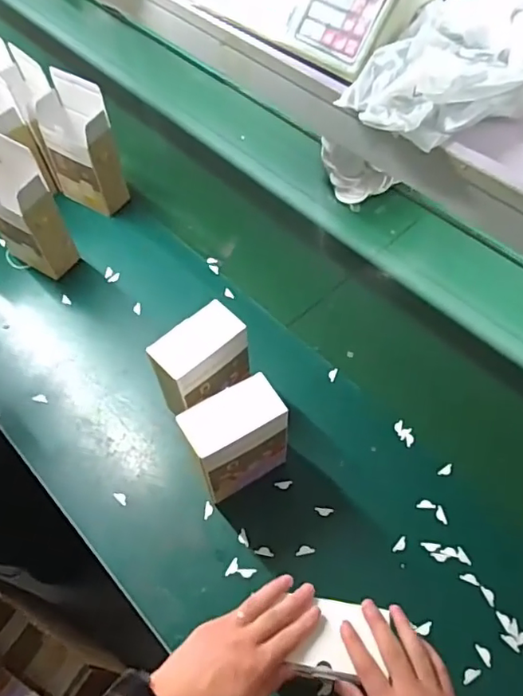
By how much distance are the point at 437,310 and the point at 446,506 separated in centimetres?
34.4

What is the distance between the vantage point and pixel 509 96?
484 mm

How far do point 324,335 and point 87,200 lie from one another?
1.722 feet

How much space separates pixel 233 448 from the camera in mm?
656

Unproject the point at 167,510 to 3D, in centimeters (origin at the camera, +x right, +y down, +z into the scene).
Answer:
(-13.1, 22.5, 76.0)

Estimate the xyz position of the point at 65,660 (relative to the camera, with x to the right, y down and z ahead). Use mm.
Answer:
(-404, 646, 1132)

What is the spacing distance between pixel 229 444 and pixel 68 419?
0.322m

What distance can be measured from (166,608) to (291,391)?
13.87 inches

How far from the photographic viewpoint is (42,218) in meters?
0.887

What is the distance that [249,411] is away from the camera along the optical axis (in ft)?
2.176

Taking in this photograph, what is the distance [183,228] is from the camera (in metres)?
1.059

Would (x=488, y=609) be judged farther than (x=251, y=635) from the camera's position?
Yes

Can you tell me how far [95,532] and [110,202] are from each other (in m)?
0.604

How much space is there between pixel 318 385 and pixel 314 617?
0.396m

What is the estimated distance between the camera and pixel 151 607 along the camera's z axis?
0.689 m

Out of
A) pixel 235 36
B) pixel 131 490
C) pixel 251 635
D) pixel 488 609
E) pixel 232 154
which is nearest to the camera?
pixel 251 635

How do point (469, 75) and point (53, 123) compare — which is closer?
point (469, 75)

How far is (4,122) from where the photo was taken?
3.086 ft

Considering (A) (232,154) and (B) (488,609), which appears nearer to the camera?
(B) (488,609)

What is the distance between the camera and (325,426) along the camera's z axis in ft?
2.703

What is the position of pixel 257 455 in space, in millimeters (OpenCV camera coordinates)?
(-5, 142, 721)

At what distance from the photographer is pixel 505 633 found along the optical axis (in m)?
0.668

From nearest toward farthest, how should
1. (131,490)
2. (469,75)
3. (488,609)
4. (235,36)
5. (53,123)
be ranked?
(469,75) → (235,36) → (488,609) → (131,490) → (53,123)
